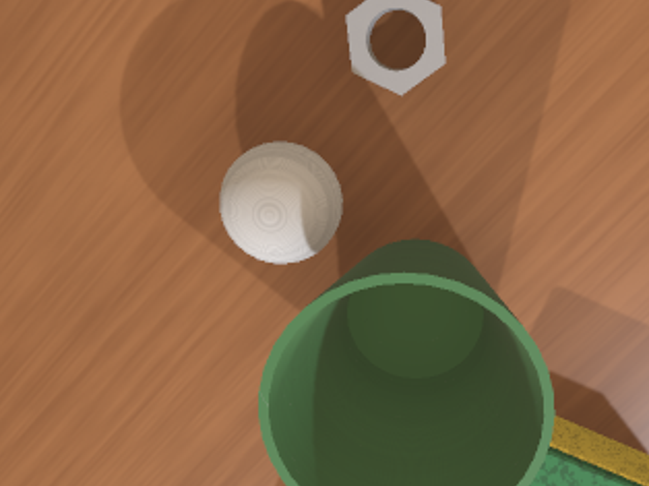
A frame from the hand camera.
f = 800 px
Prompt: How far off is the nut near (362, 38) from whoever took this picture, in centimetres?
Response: The depth is 27.5 centimetres.

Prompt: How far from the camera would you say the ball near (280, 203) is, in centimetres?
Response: I'd estimate 26.7 centimetres.

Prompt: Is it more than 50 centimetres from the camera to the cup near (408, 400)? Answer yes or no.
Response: No

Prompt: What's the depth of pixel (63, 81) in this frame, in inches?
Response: It's about 12.2 inches away.

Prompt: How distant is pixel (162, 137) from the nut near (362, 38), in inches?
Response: That's roughly 3.4 inches.

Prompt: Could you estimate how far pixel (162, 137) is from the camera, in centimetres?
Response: Roughly 31.1 centimetres.

